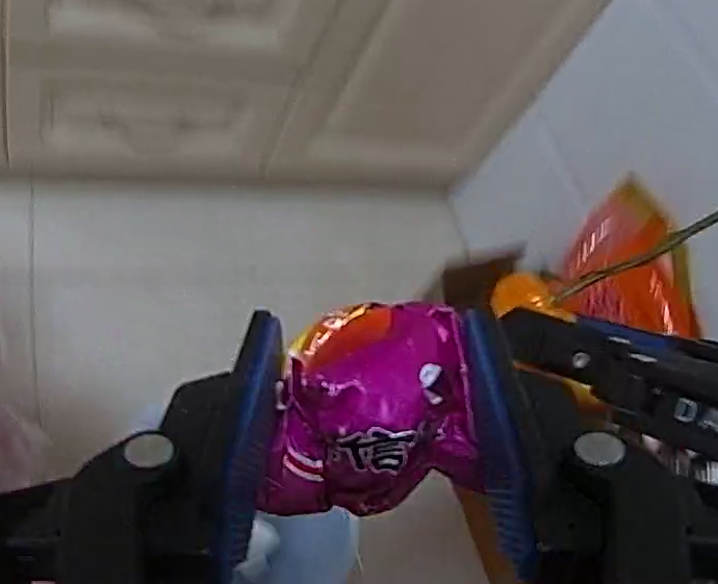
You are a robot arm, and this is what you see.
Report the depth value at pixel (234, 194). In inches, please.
42.9 in.
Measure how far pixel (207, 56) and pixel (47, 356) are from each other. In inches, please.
About 18.6 in, straight-line.
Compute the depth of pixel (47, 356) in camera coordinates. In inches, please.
I'd say 32.6 in.
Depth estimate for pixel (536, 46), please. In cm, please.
Somewhere near 89.9 cm.
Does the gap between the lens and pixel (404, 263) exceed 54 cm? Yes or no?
Yes
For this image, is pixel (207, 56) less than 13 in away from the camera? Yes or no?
No
